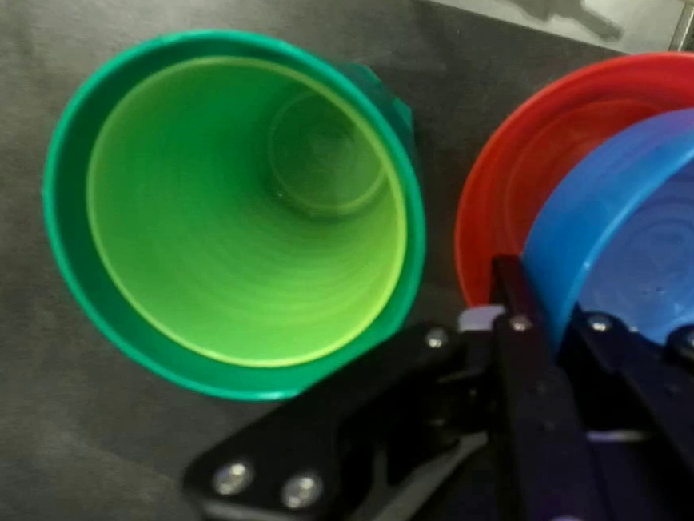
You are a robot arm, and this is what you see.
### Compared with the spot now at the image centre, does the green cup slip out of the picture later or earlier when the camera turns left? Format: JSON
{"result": "later"}

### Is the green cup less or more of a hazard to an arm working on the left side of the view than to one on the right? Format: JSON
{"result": "more"}

